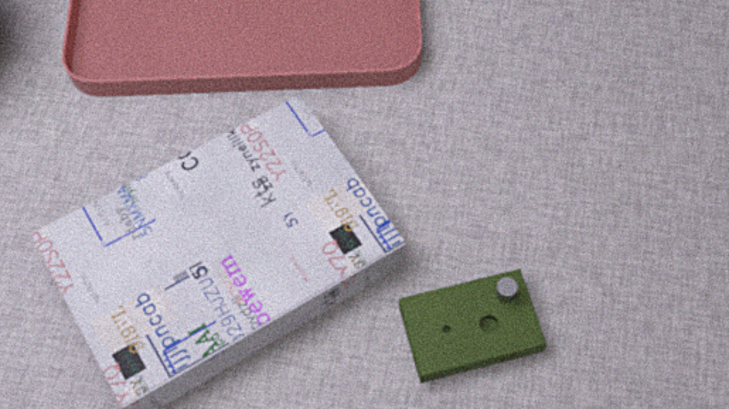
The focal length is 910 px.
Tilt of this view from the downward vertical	29°
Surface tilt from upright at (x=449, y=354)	90°
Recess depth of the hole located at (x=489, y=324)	0.5 centimeters
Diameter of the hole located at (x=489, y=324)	1.1 centimeters
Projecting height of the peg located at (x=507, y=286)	1.1 centimeters
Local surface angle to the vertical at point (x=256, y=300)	90°
